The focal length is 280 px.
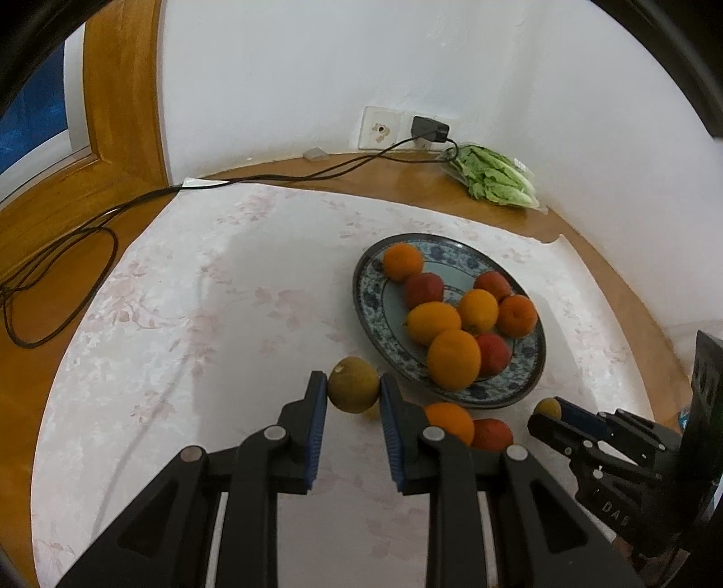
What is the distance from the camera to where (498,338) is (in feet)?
0.57

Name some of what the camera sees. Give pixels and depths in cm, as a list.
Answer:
- round brownish-green fruit (353, 383): 11.4 cm

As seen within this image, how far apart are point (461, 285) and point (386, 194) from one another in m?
0.19

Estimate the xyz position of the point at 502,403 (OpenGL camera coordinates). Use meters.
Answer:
(0.100, -0.062, -0.155)

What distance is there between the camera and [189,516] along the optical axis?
0.04m

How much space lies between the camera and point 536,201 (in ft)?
1.35

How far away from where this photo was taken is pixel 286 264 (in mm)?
229

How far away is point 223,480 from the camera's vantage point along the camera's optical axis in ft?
0.21

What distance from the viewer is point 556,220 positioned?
19.11 inches

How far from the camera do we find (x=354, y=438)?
5.83 inches

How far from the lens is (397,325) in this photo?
7.81 inches

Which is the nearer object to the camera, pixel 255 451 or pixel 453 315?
pixel 255 451

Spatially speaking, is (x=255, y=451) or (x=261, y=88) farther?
(x=261, y=88)

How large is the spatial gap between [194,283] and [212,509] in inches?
7.17

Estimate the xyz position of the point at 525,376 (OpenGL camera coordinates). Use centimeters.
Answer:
(13.5, -5.2, -17.9)

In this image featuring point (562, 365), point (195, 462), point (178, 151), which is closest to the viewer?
point (195, 462)

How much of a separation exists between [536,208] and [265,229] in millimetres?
473

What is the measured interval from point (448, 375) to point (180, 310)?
0.626 feet
